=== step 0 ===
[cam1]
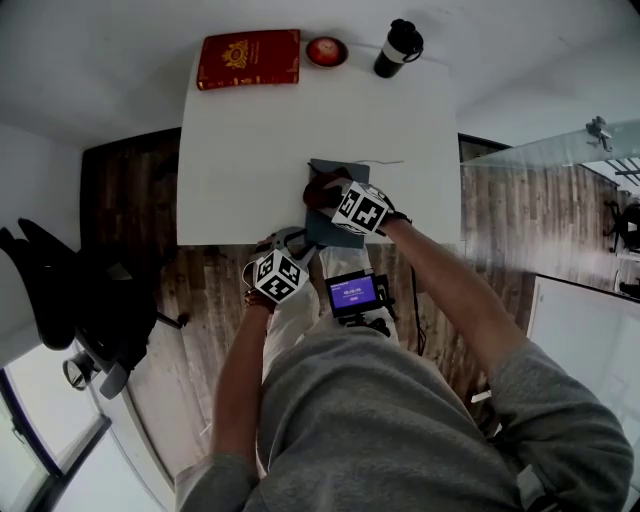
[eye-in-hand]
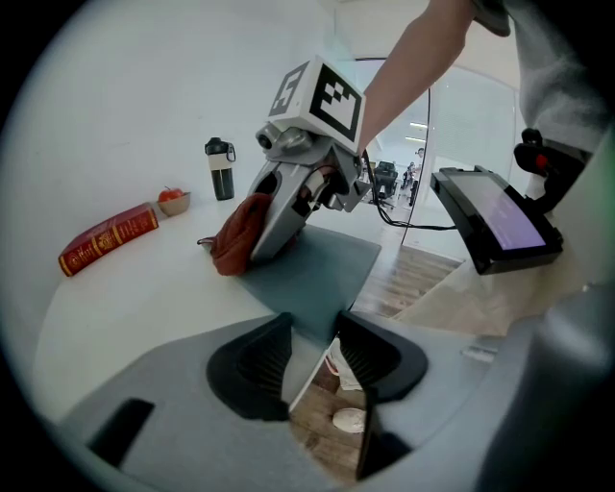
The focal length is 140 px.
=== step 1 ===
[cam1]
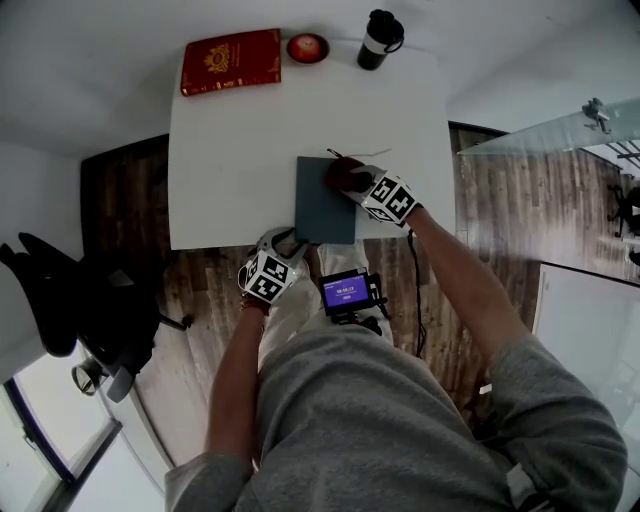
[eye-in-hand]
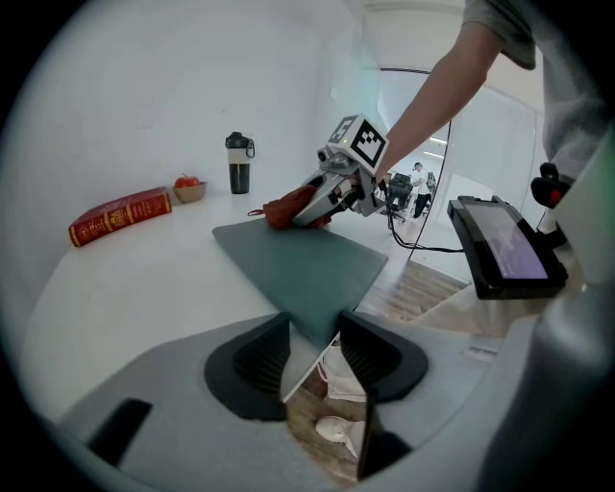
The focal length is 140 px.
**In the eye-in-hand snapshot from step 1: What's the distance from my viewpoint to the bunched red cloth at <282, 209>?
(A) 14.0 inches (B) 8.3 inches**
B

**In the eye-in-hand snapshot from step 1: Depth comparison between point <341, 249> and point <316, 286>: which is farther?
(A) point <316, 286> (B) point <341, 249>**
B

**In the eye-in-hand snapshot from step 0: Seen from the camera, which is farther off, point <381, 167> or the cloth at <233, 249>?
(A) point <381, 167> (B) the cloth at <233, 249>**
A

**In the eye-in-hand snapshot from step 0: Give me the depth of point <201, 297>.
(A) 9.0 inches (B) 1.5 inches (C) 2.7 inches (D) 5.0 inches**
D

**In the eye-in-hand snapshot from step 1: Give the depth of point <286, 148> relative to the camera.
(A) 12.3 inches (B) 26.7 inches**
B

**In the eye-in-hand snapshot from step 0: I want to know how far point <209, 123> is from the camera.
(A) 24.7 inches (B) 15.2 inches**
B

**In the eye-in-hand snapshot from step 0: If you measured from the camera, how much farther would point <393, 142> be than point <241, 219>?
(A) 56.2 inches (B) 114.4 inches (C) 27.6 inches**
B

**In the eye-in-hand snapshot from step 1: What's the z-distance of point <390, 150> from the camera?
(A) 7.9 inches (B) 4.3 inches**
A

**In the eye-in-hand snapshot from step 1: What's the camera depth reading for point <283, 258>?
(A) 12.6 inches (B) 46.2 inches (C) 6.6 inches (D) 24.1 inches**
C

